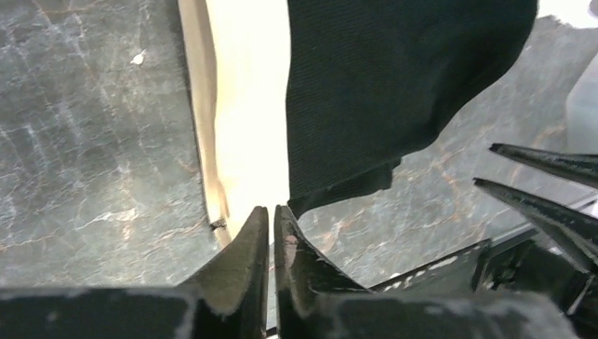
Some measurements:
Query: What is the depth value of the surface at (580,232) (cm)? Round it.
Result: around 18 cm
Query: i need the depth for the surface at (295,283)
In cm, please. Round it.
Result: around 8 cm
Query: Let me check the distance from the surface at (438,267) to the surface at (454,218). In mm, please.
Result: around 50 mm
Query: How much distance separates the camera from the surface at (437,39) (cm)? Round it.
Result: around 23 cm
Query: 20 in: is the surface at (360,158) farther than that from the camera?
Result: no
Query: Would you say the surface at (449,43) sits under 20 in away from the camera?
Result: yes
